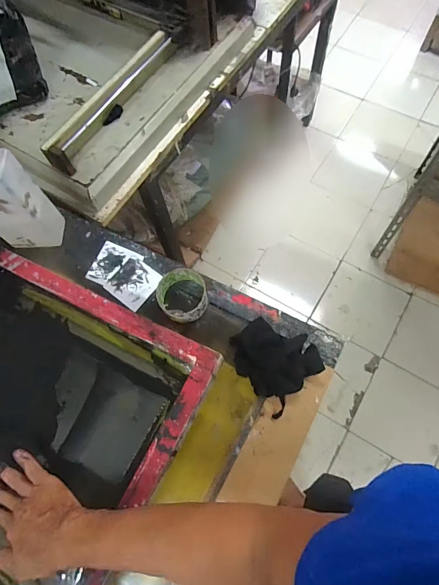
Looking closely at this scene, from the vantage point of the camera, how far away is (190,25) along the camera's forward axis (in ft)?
2.608

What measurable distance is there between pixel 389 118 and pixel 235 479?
70.84 inches

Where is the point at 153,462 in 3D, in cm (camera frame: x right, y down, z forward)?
(-8.4, 21.7, 45.6)

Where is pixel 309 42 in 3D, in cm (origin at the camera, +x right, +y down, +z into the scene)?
(39.1, -108.6, 155.0)

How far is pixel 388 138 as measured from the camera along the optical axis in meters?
1.752

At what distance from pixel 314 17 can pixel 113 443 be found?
4.686 feet

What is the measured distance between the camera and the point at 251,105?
4.583ft

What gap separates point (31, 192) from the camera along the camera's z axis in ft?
1.855

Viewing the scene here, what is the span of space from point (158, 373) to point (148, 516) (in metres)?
0.205

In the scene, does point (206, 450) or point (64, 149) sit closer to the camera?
point (206, 450)

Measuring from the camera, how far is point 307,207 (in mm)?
1554

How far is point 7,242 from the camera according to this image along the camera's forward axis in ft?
2.126

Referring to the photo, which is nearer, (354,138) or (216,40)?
(216,40)

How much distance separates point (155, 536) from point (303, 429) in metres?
0.272

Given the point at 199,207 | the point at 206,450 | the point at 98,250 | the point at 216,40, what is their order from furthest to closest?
the point at 199,207 → the point at 216,40 → the point at 98,250 → the point at 206,450

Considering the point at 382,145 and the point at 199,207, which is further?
the point at 382,145

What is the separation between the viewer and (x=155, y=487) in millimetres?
449

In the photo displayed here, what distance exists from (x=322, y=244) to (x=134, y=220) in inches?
30.47

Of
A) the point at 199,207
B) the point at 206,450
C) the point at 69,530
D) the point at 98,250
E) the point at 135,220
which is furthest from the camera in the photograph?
the point at 199,207

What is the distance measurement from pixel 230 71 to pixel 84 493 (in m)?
0.954

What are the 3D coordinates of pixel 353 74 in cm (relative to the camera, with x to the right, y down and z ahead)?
(75.4, -123.0, 201.5)

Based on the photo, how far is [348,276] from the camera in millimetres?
1440

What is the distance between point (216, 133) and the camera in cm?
139.1
